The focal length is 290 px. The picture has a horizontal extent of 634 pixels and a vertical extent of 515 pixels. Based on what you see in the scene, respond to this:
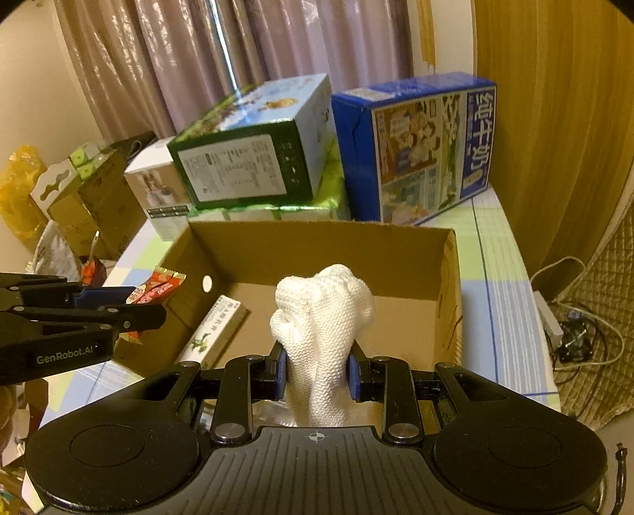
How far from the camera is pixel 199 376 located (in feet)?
0.275

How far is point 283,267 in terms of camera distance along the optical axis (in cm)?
40.7

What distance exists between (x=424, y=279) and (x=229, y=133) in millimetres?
317

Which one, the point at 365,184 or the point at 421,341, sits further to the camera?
the point at 365,184

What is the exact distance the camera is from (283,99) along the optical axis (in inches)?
15.63

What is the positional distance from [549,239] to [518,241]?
11.5 cm

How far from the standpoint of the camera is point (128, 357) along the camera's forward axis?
0.273 m

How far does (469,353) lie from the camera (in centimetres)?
33.6

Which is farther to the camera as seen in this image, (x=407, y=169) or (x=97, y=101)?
(x=97, y=101)

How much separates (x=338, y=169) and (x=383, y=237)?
0.175 m

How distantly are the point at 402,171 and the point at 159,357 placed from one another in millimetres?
420

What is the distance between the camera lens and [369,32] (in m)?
0.693

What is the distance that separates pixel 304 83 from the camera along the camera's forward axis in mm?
451

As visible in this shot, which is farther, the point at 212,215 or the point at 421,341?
the point at 212,215

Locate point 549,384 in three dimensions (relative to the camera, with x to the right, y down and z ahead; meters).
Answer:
(0.309, 0.149, 0.274)

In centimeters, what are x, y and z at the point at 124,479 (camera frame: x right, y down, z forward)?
(-3.4, 3.8, 3.5)

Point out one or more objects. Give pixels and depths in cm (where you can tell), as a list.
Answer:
- bunched white knitted cloth (325, 313): 11.5 cm
- small white carton (216, 329): 36.7 cm
- open cardboard box (317, 246): 36.0 cm
- red packet (159, 287)

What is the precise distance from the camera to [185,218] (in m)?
0.547
